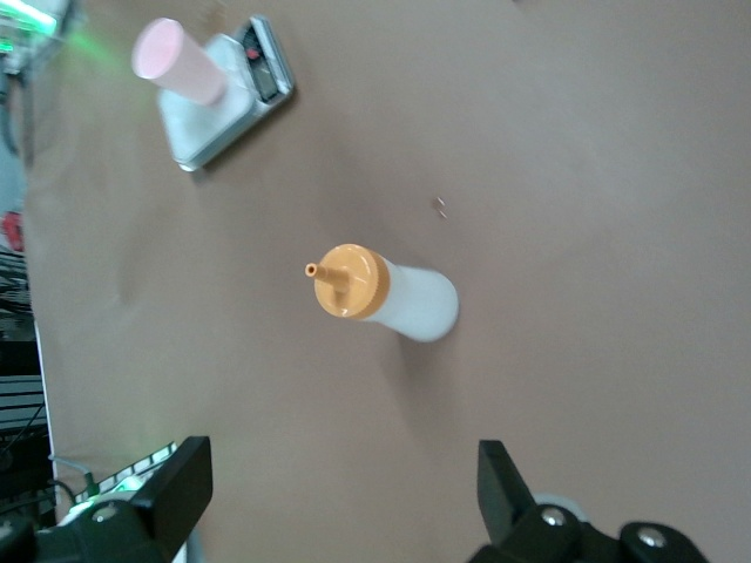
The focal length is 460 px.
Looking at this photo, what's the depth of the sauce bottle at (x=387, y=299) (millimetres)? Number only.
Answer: 327
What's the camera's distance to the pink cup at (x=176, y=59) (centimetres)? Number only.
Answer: 52.2
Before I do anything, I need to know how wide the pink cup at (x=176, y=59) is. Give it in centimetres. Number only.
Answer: 6.7
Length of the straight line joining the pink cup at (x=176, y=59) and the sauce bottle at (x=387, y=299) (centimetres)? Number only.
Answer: 41.2
